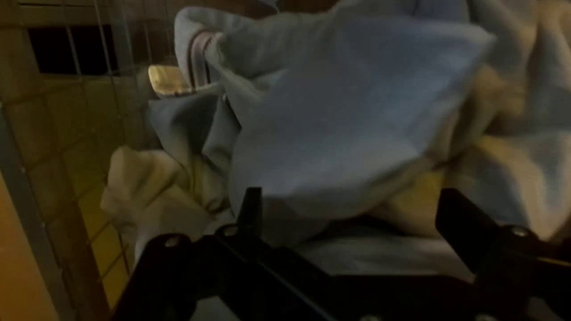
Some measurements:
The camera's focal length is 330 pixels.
| the point at x=553, y=257 camera depth (cm) | 11.1 |
| 3D dist the point at x=483, y=269 to the point at x=554, y=261 (cm) | 4.1 |
| the point at x=554, y=261 distance from lens (cm) | 11.0 |
| the point at x=461, y=201 camera distance (cm) | 14.1 |
| depth reading for the point at x=556, y=260 (cm) | 11.0 |
| distance from camera to the point at x=483, y=269 (cm) | 9.0 |
| the point at x=510, y=255 depth from viewpoint (cm) | 9.5 |
